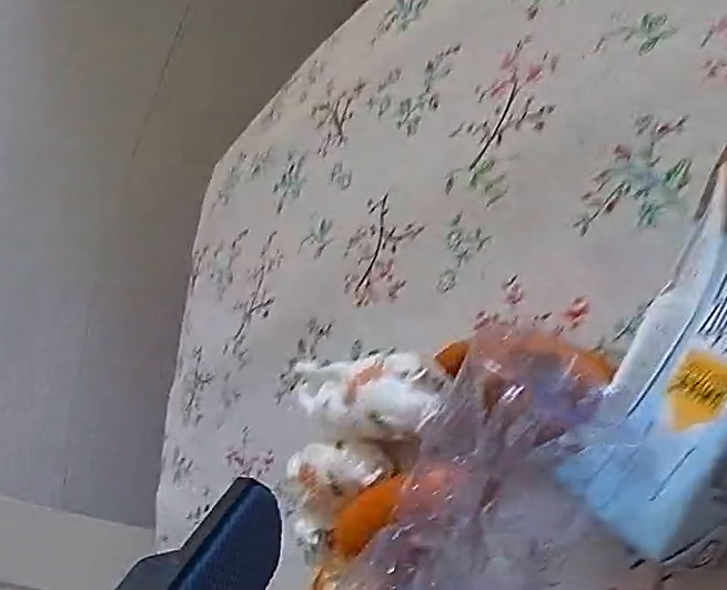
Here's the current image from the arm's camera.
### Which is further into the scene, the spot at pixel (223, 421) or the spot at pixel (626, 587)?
It would be the spot at pixel (223, 421).

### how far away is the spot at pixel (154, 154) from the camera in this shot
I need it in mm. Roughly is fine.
I'd estimate 737 mm.

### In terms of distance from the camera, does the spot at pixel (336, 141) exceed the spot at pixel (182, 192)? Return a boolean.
False

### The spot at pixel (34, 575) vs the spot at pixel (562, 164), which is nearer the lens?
The nearer one is the spot at pixel (562, 164).

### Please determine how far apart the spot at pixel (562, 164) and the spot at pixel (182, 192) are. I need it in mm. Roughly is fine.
567 mm

